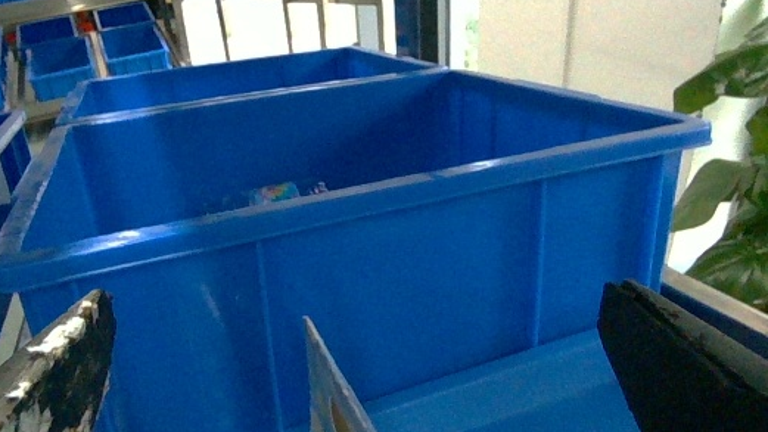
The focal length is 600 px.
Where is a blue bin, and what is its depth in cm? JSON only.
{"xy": [481, 211], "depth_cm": 37.5}
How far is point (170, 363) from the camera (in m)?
0.340
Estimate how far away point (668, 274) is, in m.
0.499
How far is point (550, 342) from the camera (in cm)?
43.0
